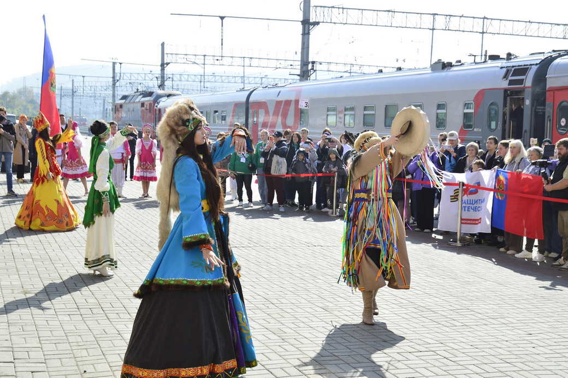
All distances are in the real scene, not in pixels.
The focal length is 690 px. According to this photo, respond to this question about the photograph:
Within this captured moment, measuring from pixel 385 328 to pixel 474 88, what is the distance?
13.0 meters

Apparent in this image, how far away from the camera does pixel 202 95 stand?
39750 mm

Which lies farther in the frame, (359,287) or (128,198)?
(128,198)

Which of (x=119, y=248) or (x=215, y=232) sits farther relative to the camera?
(x=119, y=248)

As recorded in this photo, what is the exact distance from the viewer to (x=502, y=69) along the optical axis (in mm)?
17578

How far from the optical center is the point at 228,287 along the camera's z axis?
184 inches

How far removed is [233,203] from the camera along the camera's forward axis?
1698 cm

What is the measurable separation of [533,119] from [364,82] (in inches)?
293

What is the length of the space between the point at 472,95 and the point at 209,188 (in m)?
14.9

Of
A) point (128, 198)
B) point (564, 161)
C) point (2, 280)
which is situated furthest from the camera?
point (128, 198)

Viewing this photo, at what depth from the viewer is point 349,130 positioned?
2362 cm

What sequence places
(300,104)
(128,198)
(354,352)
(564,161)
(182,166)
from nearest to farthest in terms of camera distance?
(182,166) < (354,352) < (564,161) < (128,198) < (300,104)

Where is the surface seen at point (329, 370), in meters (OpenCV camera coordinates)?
(0.35, 1.41, 5.35)

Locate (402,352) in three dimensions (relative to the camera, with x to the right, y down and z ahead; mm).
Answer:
(1006, 1385, 5836)

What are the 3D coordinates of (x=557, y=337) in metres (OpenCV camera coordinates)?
(2.55, 1.38, 6.43)

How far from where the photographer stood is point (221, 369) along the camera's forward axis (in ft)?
14.9

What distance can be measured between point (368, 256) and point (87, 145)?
43390mm

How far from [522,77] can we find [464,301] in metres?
10.7

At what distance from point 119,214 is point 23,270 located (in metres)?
5.66

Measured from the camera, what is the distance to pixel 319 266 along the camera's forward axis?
30.9ft

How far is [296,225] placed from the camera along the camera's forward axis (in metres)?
13.6

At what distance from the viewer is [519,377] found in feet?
17.3

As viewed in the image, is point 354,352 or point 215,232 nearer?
point 215,232
